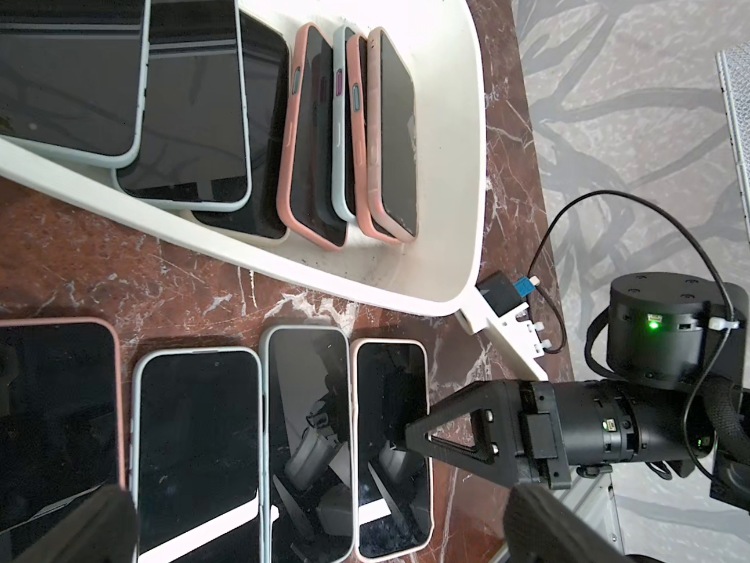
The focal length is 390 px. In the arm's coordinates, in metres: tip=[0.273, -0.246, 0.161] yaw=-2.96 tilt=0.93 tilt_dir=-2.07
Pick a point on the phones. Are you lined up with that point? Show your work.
Phones: at (196, 450)
Going straight down, the gripper lands at: (145, 436)
Gap right in the picture ≈ 0.028 m
Gap up in the picture ≈ -0.009 m
Picture right, in the arm's axes = (cos(yaw), sin(yaw)) = (cos(-2.96), sin(-2.96)) = (-0.984, -0.181)
Picture up, in the arm's axes = (-sin(yaw), cos(yaw)) = (0.181, -0.984)
Move = gap right × picture right + gap up × picture up = 0.028 × (-0.984, -0.181) + (-0.009) × (0.181, -0.984) = (-0.029, 0.004) m
Target = tip + move = (0.273, -0.246) + (-0.029, 0.004) = (0.244, -0.242) m
Distance to move = √((-0.029)² + 0.004²) = 0.029 m
Lined up (within 0.02 m)? 0.029 ≥ 0.02, so no
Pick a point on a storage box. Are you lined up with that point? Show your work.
Storage box: at (427, 275)
Going straight down, the gripper lands at: (145, 436)
Gap right in the picture ≈ 0.196 m
Gap up in the picture ≈ 0.100 m
Picture right, in the arm's axes = (cos(yaw), sin(yaw)) = (cos(-2.96), sin(-2.96)) = (-0.984, -0.181)
Picture up, in the arm's axes = (-sin(yaw), cos(yaw)) = (0.181, -0.984)
Move = gap right × picture right + gap up × picture up = 0.196 × (-0.984, -0.181) + 0.100 × (0.181, -0.984) = (-0.175, -0.134) m
Target = tip + move = (0.273, -0.246) + (-0.175, -0.134) = (0.098, -0.380) m
Distance to move = √((-0.175)² + (-0.134)²) = 0.220 m
Lined up (within 0.02 m)? 0.220 ≥ 0.02, so no
